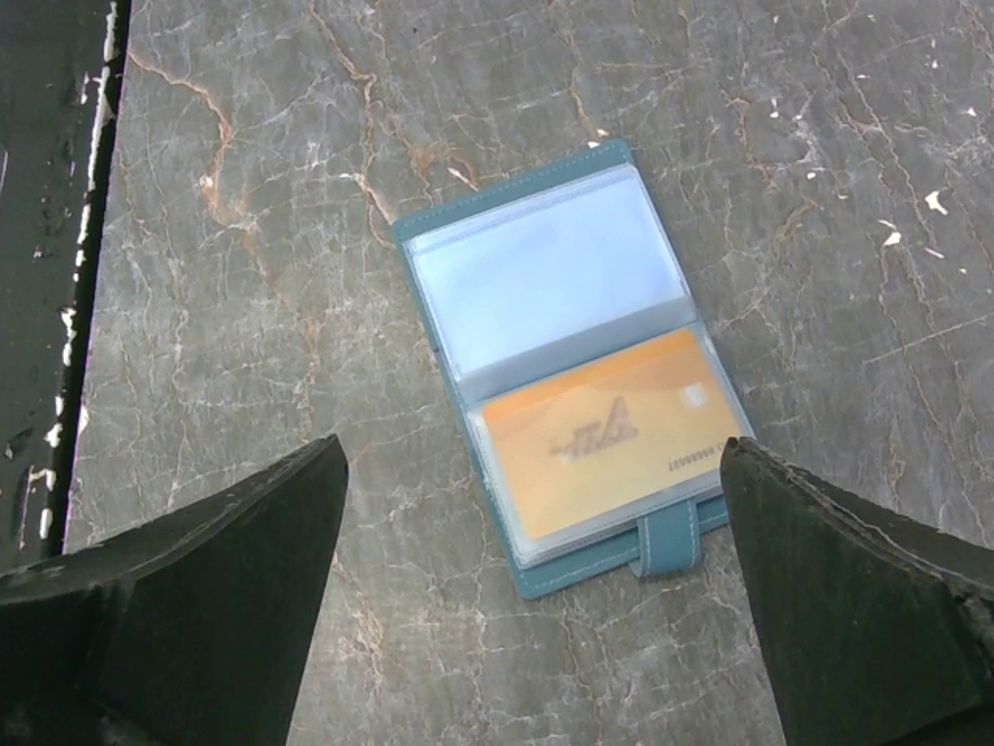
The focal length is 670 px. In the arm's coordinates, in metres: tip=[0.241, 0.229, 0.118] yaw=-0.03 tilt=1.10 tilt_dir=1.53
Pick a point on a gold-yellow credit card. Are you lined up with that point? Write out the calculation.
Gold-yellow credit card: at (612, 431)
Spot straight below the gripper: (531, 477)
Offset right in the image ≈ 0.030 m
Offset up in the image ≈ 0.017 m
Image right, in the arm's axes = (cos(yaw), sin(yaw)) = (cos(-0.03), sin(-0.03)) = (1.000, -0.030)
Image up, in the arm's axes = (-sin(yaw), cos(yaw)) = (0.030, 1.000)
Move = offset right × image right + offset up × image up = 0.030 × (1.000, -0.030) + 0.017 × (0.030, 1.000) = (0.031, 0.016) m
New position = tip + move = (0.241, 0.229) + (0.031, 0.016) = (0.272, 0.245) m
Distance to move = √(0.031² + 0.016²) = 0.035 m
Lined up (within 0.02 m)? 0.035 ≥ 0.02, so no
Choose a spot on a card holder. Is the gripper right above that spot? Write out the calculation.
Card holder: at (589, 389)
Spot straight below the gripper: (531, 477)
Offset right in the image ≈ 0.021 m
Offset up in the image ≈ 0.033 m
Image right, in the arm's axes = (cos(yaw), sin(yaw)) = (cos(-0.03), sin(-0.03)) = (1.000, -0.030)
Image up, in the arm's axes = (-sin(yaw), cos(yaw)) = (0.030, 1.000)
Move = offset right × image right + offset up × image up = 0.021 × (1.000, -0.030) + 0.033 × (0.030, 1.000) = (0.022, 0.032) m
New position = tip + move = (0.241, 0.229) + (0.022, 0.032) = (0.263, 0.261) m
Distance to move = √(0.022² + 0.032²) = 0.039 m
Lined up (within 0.02 m)? 0.039 ≥ 0.02, so no
